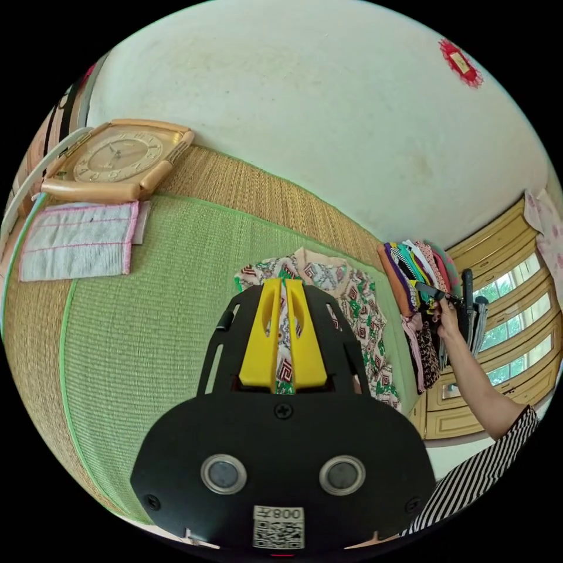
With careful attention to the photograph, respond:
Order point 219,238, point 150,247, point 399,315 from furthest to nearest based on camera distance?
point 399,315 → point 219,238 → point 150,247

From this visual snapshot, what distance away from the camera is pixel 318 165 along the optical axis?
60.8cm

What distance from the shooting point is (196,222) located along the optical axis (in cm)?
35.3

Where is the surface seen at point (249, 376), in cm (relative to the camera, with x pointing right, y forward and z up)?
(-1.4, 6.2, -3.8)

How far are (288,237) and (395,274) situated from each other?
744 millimetres

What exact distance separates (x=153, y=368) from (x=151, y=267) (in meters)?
0.191

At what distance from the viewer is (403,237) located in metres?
1.083

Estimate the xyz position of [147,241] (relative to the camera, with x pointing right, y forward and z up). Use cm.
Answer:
(-28.7, 27.2, 9.4)

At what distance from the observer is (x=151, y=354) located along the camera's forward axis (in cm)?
21.5

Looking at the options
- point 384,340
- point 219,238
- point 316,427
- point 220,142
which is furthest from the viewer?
point 384,340

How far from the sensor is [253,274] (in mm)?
383

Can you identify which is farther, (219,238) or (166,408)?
(219,238)

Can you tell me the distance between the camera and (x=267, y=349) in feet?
0.241

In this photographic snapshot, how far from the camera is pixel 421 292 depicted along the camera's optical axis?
72.9 centimetres

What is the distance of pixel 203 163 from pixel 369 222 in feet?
3.214

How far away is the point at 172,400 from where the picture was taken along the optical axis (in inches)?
7.96

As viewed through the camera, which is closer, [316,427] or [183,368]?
[316,427]

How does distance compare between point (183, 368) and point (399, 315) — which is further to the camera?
point (399, 315)

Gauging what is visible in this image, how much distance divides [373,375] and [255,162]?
0.943 metres

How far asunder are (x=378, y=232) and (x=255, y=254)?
39.89 inches

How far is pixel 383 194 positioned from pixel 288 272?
786 millimetres

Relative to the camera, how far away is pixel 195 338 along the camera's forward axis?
0.271m

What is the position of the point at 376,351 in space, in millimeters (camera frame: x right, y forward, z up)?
(362, 551, -252)
